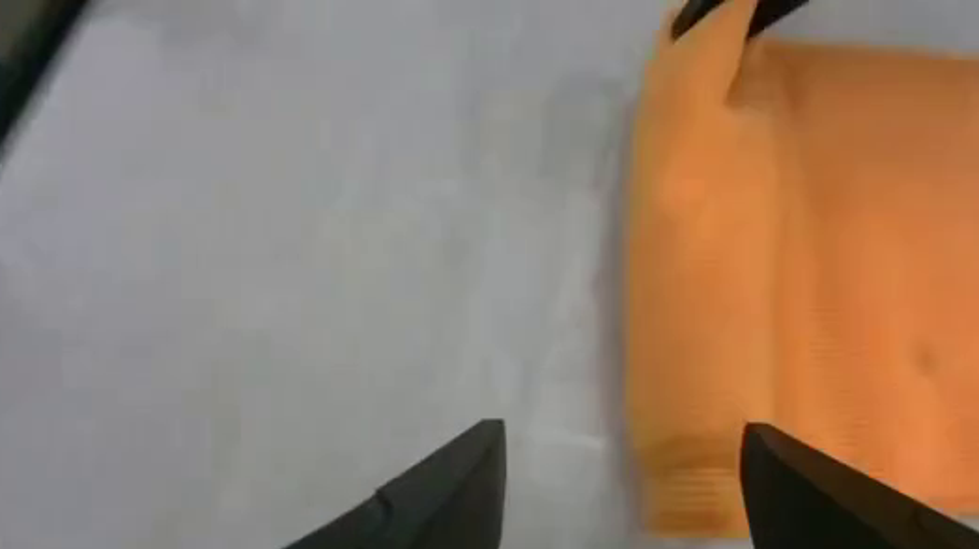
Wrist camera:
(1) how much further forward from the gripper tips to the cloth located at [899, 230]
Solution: 9.9 cm.
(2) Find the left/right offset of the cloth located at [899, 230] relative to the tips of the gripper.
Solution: Right 9.5 cm.
